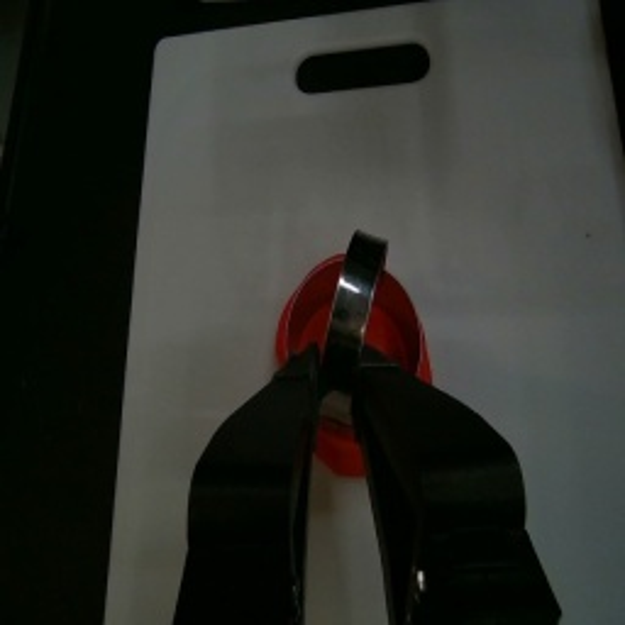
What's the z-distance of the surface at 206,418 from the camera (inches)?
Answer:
8.5 in
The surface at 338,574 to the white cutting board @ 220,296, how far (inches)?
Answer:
5.2 in
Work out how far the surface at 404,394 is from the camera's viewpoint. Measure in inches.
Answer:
3.8 in
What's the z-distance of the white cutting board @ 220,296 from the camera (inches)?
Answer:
9.0 in
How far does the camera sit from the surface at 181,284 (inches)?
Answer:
9.3 in
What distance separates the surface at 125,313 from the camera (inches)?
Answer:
9.3 in
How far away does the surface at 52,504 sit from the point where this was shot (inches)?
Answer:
8.6 in
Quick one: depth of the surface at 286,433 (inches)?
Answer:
3.3 in
